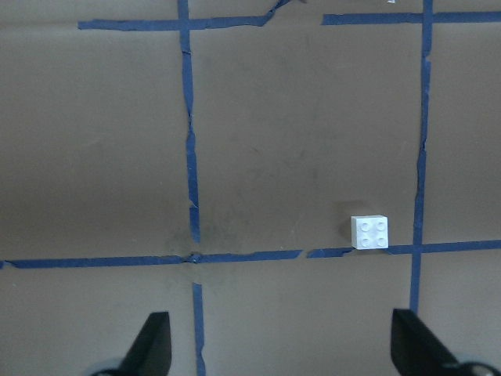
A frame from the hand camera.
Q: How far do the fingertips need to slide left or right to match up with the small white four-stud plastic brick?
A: Roughly 4.2 inches to the right for the small white four-stud plastic brick.
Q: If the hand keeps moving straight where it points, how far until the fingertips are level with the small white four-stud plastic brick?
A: I'd say 8.1 inches.
